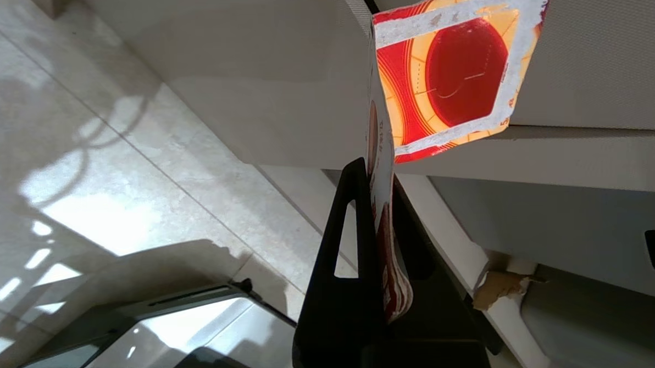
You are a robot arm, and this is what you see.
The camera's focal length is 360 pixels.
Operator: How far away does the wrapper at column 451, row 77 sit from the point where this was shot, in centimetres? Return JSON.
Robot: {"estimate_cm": 13.4}
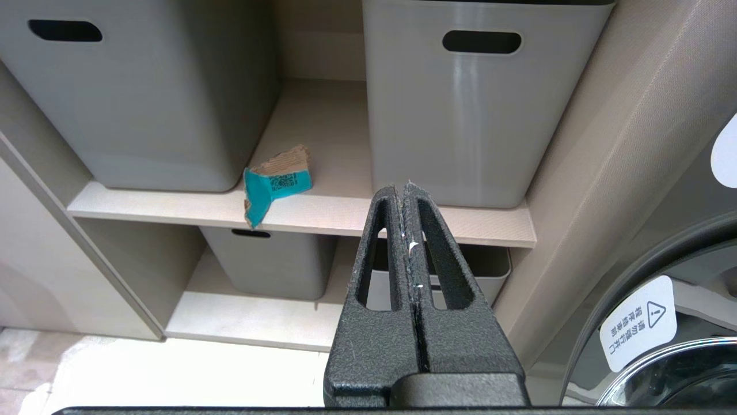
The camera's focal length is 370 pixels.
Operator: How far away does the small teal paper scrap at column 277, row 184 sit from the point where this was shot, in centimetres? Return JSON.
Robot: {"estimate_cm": 57.6}
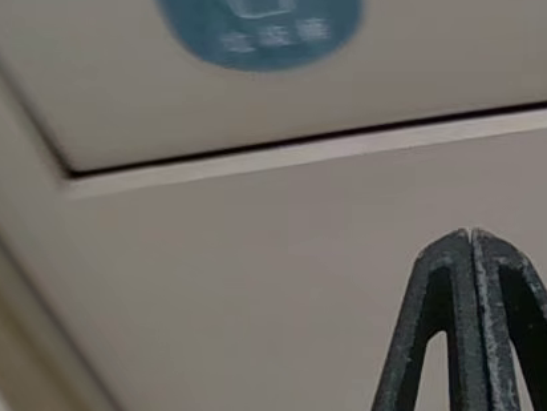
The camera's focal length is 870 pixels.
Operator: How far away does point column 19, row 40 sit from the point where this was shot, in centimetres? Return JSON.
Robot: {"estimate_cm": 45.4}
